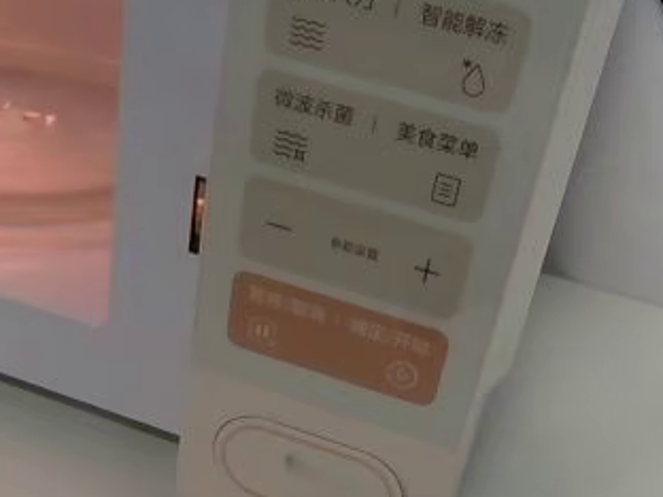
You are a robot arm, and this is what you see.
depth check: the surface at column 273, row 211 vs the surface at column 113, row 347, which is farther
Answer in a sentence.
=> Between the surface at column 273, row 211 and the surface at column 113, row 347, the greater distance from the camera belongs to the surface at column 113, row 347.
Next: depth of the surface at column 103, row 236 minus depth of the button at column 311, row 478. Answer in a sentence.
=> The camera's distance to the surface at column 103, row 236 is greater than its distance to the button at column 311, row 478 by 9.7 cm.
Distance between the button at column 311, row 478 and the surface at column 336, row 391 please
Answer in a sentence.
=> The distance separating the button at column 311, row 478 and the surface at column 336, row 391 is roughly 3.2 cm.
